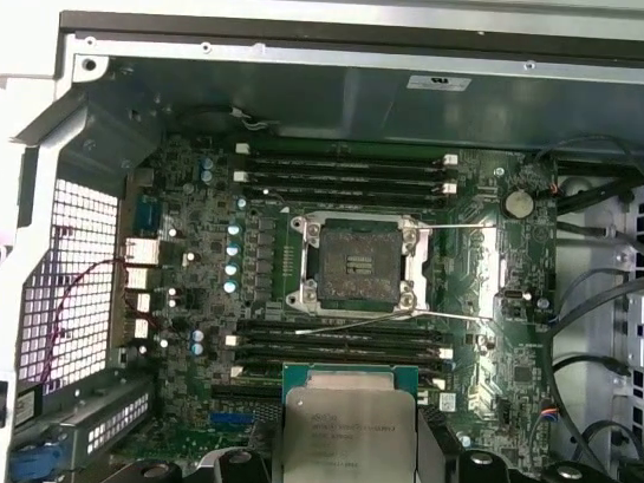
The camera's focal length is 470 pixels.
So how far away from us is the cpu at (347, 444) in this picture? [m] 0.152 meters
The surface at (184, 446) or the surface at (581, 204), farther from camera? the surface at (581, 204)
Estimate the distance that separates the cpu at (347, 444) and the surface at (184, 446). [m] 0.179 meters
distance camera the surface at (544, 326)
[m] 0.339 meters
